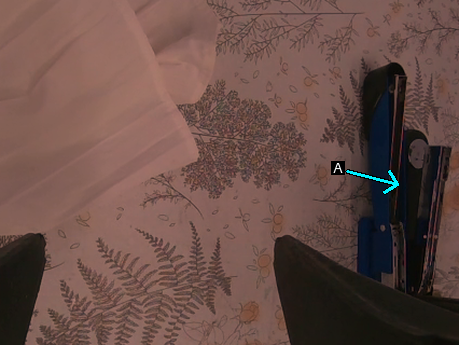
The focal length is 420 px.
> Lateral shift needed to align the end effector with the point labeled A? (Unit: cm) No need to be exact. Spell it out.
twenty-one centimetres right
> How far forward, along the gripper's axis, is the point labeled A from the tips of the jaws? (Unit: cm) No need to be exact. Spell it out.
sixteen centimetres
